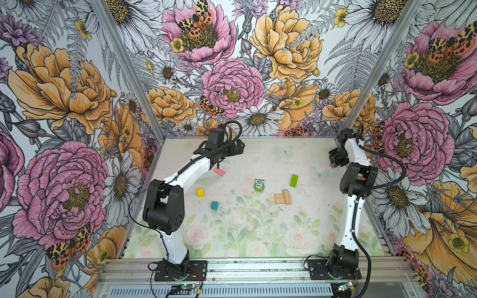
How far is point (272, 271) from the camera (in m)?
0.770
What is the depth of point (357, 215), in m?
0.685
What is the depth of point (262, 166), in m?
1.092
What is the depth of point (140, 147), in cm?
103.3
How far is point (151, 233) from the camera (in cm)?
85.1
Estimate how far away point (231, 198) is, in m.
0.965
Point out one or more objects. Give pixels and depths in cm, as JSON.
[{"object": "green wood block", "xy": [294, 178], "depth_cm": 101.5}, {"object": "aluminium front rail", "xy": [224, 279], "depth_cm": 74.3}, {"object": "green owl number toy", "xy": [259, 185], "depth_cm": 98.6}, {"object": "yellow small cube", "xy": [200, 191], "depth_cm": 97.0}, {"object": "teal small cube", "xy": [214, 205], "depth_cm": 93.4}]
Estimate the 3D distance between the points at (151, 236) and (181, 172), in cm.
48.6
